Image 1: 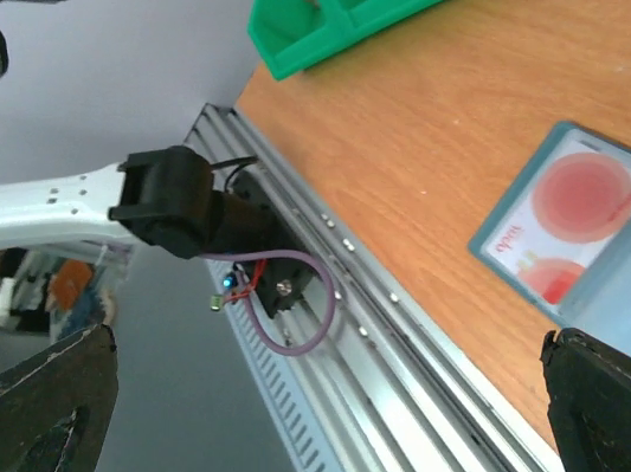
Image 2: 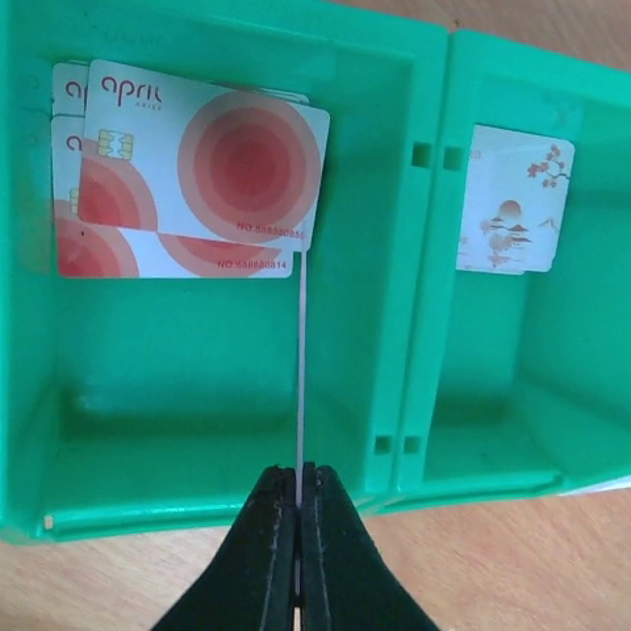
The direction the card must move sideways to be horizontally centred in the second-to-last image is left.
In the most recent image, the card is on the left.
